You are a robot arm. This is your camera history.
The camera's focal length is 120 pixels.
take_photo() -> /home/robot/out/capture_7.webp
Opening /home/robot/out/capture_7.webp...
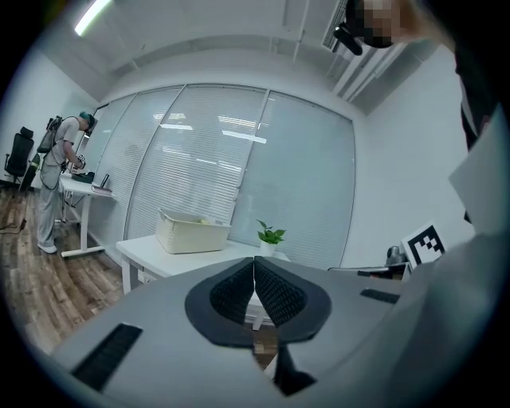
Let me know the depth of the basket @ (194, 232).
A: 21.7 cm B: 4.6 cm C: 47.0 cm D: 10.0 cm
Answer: C: 47.0 cm
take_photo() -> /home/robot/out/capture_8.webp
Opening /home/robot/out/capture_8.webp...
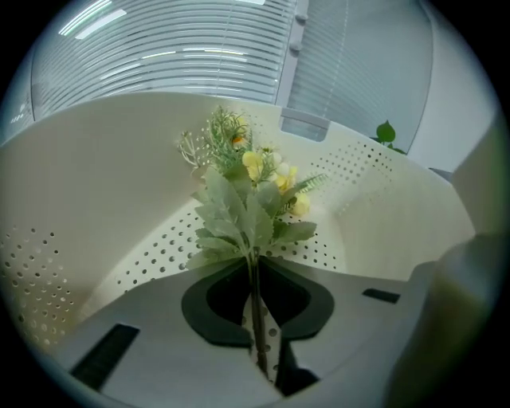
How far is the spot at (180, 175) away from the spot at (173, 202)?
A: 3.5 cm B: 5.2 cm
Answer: A: 3.5 cm
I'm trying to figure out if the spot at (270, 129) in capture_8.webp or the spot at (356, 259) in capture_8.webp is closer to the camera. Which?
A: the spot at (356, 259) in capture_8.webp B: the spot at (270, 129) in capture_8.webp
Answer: A: the spot at (356, 259) in capture_8.webp
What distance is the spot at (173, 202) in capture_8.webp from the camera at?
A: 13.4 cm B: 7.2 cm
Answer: A: 13.4 cm
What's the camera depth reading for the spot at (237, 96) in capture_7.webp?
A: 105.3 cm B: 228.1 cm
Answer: A: 105.3 cm
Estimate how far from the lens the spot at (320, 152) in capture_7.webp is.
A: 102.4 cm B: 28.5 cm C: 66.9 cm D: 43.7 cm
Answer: A: 102.4 cm
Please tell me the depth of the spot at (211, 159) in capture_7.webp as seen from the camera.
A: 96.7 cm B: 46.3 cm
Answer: A: 96.7 cm
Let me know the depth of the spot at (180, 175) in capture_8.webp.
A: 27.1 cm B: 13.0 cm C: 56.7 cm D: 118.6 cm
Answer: B: 13.0 cm
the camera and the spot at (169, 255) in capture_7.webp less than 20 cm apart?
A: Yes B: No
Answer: B: No
